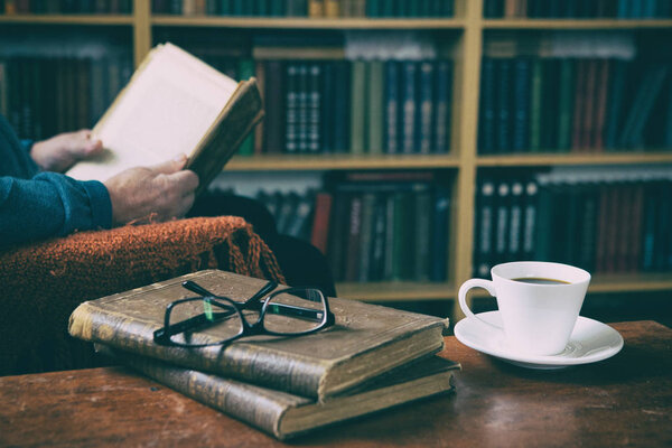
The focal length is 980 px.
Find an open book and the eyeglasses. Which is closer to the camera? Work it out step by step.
Open book: pixel (175, 118), depth ≈ 119.9 cm
Eyeglasses: pixel (241, 314), depth ≈ 73.6 cm
Comparison: 73.6 < 119.9
Closer: eyeglasses
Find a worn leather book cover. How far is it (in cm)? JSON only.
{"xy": [264, 354], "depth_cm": 70.9}
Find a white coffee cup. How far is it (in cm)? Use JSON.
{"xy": [533, 304], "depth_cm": 78.6}
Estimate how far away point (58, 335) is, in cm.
95.0
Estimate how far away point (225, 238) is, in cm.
102.9
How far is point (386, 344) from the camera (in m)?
0.724
